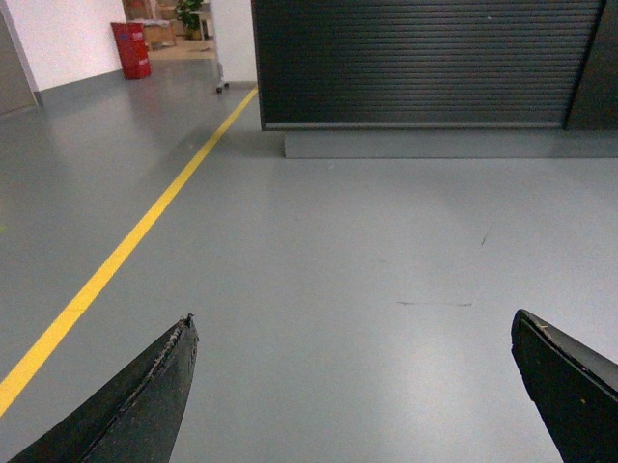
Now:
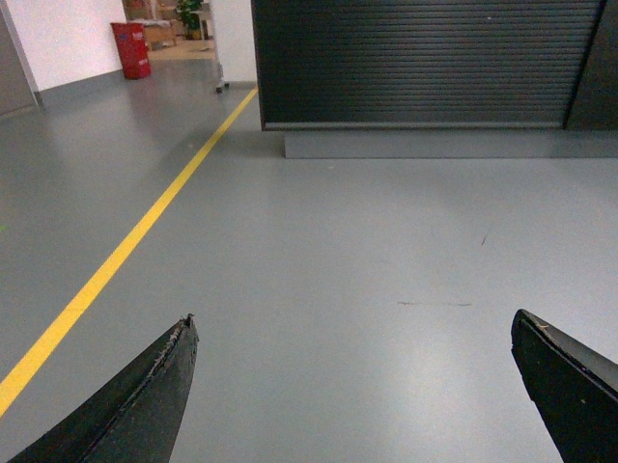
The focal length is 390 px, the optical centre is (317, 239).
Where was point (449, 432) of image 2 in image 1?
[449, 432]
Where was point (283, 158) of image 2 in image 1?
[283, 158]
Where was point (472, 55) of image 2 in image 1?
[472, 55]
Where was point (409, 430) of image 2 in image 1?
[409, 430]
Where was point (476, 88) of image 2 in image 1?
[476, 88]
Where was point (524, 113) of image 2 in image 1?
[524, 113]
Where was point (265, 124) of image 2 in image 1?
[264, 124]
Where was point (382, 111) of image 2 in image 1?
[382, 111]
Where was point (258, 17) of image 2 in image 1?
[258, 17]
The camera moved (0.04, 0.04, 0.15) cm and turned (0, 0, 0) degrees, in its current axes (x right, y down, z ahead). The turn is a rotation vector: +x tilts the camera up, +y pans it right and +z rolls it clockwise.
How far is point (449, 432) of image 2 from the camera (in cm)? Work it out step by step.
Match in image 1: (449, 432)
Lens distortion: small
Without the rotation = (449, 432) rotated by (0, 0, 0) degrees = (449, 432)
Parallax in x = 449 - 449 = 0 px, too small to triangulate
Estimated depth ≈ 69.4 cm
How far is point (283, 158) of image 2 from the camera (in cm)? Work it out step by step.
Match in image 1: (283, 158)
Lens distortion: small
Without the rotation = (283, 158) rotated by (0, 0, 0) degrees = (283, 158)
Parallax in x = 283 - 283 = 0 px, too small to triangulate
Estimated depth ≈ 189.6 cm
